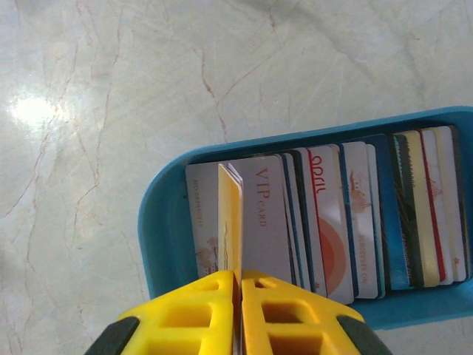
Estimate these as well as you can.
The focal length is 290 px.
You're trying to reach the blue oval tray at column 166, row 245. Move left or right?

left

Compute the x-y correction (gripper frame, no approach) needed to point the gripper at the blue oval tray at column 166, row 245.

left 1.5 inches and down 1.2 inches

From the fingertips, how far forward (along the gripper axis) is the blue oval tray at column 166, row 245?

2.3 inches

